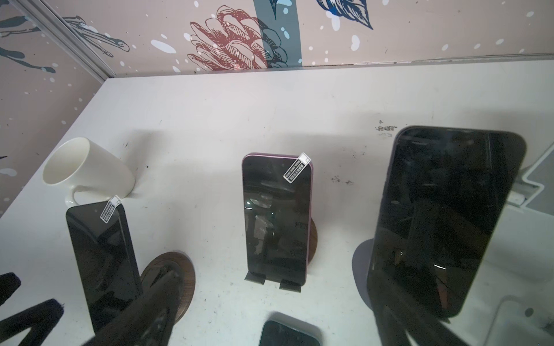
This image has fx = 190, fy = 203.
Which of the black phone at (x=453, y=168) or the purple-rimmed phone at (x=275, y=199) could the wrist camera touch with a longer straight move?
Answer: the purple-rimmed phone
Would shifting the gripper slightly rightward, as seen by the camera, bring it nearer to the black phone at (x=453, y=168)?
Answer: yes
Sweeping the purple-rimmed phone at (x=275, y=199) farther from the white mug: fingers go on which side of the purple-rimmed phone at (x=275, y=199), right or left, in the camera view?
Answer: left
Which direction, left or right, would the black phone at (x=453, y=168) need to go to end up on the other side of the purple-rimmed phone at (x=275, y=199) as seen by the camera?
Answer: left
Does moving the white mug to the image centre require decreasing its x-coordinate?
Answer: no
